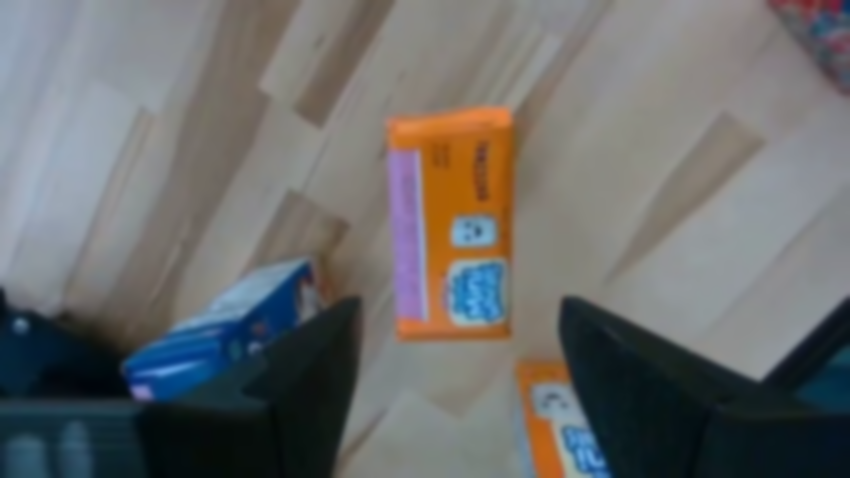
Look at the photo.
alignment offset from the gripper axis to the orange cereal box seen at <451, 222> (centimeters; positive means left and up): (+0.3, +1.6)
